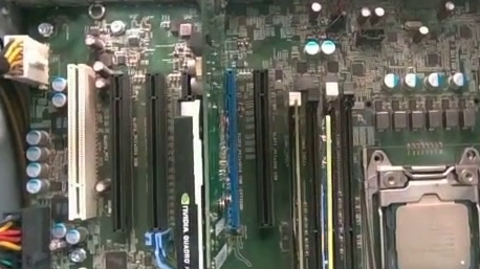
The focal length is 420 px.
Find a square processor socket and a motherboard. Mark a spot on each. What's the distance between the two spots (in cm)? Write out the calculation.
Square processor socket: pixel (433, 234), depth ≈ 23.9 cm
Motherboard: pixel (248, 164), depth ≈ 24.3 cm
Difference in the image plane ≈ 11.4 cm
Depth difference = 24.3 - 23.9 = 0.4 cm
Distance = √(difference in the image plane² + depth difference²) = √(11.4² + 0.4²) = 11.4 cm
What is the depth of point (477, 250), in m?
0.243
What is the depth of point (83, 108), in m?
0.227
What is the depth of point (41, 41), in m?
0.241
